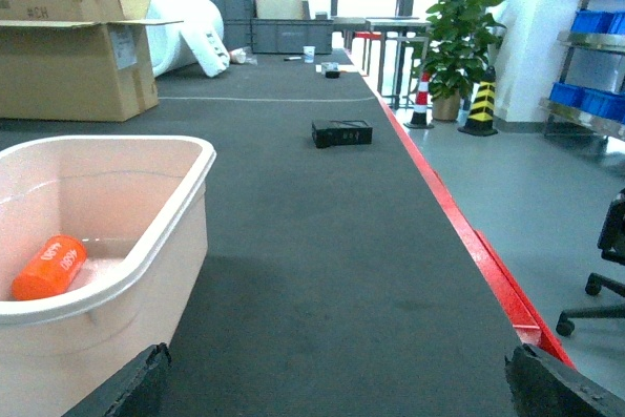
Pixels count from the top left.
Measured along the approach axis, the fingertips are short of the tub @ (x=170, y=225) by 8.7 in.
The arm's lateral step to align the jaws with the tub @ (x=170, y=225) is 4.4 in left.
